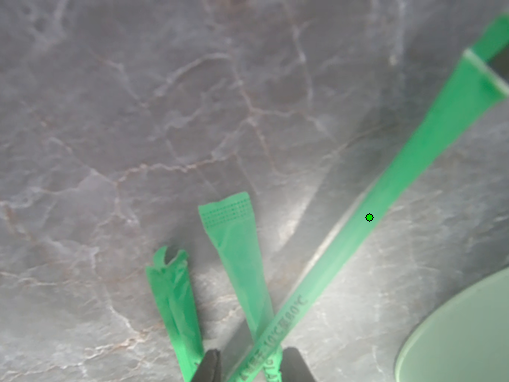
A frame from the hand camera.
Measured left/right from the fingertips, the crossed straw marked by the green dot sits 3.5 cm to the right.
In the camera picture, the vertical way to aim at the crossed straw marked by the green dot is up.
